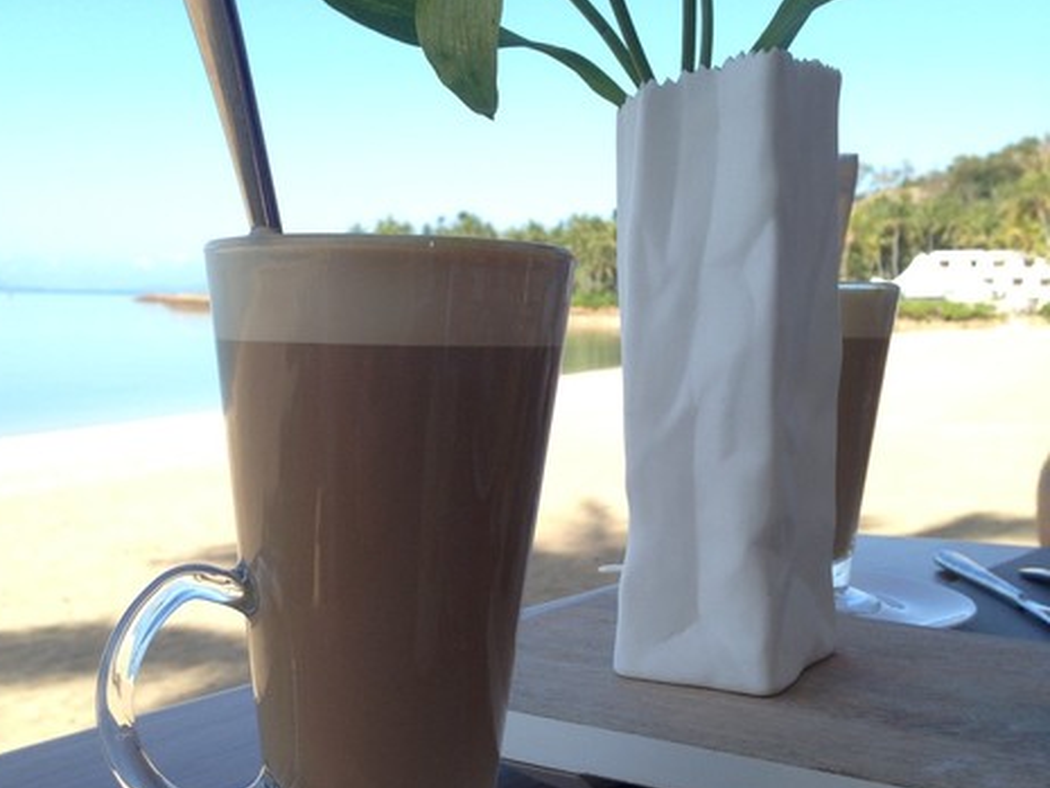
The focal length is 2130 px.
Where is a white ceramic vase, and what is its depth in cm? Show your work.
Location: (728, 373)
Endpoints: (723, 685), (737, 62)
Apparent size = √((737 - 723)² + (685 - 62)²) = 623 px
True size ≈ 16.3 cm
Depth = focal length × true size / apparent size = 2130 × 16.3 / 623 = 55.7 cm
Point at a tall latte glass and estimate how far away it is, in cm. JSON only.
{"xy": [369, 613], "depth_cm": 43.1}
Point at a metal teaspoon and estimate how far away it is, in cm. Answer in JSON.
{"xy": [215, 21], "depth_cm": 46.0}
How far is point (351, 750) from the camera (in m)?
0.438
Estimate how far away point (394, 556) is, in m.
0.430
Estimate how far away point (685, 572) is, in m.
0.561
